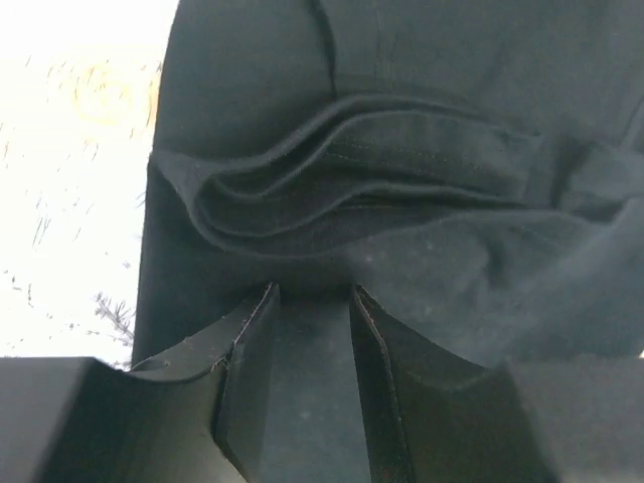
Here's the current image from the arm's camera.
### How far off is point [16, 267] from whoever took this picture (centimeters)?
roughly 12.1 cm

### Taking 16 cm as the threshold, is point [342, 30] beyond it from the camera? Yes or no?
no

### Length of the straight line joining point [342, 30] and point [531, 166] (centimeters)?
roughly 9.7 cm

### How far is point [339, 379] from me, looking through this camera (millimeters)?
roughly 183 mm

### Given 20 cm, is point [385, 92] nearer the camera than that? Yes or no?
yes

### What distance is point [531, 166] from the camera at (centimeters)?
roughly 16.1 cm

